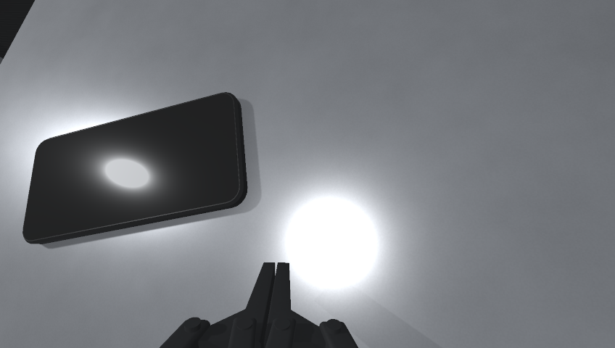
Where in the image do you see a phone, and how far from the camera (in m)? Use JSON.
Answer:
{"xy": [138, 171], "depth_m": 0.168}

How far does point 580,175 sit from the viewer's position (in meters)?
0.127

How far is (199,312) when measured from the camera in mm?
146

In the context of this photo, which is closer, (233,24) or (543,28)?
(543,28)

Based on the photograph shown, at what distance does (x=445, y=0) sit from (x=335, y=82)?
79 millimetres

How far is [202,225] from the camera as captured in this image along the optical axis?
0.159 meters

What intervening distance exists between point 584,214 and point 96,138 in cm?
26.1

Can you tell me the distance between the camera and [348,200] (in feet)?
0.477

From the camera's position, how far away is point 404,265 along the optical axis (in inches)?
5.18

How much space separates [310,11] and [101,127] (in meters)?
0.152

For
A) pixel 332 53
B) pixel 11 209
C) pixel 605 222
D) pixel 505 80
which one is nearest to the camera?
pixel 605 222

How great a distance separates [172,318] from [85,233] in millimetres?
73

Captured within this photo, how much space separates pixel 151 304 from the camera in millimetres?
153

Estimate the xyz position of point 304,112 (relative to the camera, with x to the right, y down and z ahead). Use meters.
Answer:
(-0.002, -0.036, 0.165)

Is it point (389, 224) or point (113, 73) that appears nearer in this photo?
point (389, 224)

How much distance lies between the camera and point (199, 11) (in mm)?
206

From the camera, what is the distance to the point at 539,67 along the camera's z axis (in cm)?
14.3

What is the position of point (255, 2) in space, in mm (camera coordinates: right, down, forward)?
(-35, -117, 196)
